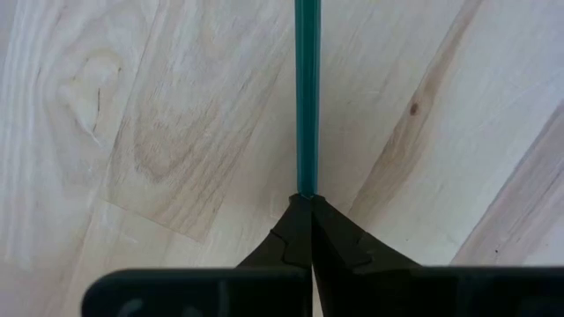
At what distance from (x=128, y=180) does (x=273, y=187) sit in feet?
0.20

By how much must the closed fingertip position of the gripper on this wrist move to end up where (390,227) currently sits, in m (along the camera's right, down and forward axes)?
(0.036, 0.010, 0.015)

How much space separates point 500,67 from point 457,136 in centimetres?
3.0

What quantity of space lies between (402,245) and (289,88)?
0.08 m

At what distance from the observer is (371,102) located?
0.11 meters

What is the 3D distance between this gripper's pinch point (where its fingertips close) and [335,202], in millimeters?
17

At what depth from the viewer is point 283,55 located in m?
0.11

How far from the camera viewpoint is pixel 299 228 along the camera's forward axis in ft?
0.25

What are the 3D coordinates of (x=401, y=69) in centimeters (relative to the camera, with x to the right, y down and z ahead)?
(4.6, -3.6, 11.1)

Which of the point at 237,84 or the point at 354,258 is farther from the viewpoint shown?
the point at 237,84

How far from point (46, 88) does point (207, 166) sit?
0.07m

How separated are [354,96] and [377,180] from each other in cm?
3.7

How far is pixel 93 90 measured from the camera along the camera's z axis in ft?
0.37

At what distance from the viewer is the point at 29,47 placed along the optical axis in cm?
11.0

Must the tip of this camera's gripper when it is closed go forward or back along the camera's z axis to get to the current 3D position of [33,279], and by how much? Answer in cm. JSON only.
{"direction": "forward", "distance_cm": 2.0}

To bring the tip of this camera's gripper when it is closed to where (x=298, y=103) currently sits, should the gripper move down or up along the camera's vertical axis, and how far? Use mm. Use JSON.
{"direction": "up", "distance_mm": 42}

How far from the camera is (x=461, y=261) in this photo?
127 millimetres

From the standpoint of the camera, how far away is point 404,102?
114 millimetres

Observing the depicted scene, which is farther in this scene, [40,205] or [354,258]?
[40,205]

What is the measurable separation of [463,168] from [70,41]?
0.17m

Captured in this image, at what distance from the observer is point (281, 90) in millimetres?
113

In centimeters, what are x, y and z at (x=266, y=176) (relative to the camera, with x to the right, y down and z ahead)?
(-0.7, 0.6, 12.0)

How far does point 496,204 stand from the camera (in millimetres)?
122

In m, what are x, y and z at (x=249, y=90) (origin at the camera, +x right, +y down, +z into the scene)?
(-0.014, -0.028, 0.113)
